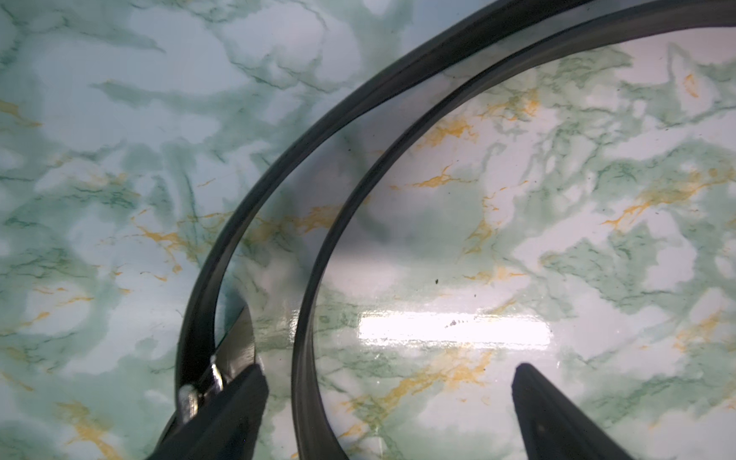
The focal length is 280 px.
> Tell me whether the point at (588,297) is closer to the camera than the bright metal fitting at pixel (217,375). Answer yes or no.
no
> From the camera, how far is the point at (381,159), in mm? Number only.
136
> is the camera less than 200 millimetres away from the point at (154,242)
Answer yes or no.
yes
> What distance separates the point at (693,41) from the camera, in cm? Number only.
13
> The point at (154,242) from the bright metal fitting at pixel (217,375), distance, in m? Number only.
0.07
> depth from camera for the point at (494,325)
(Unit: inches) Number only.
6
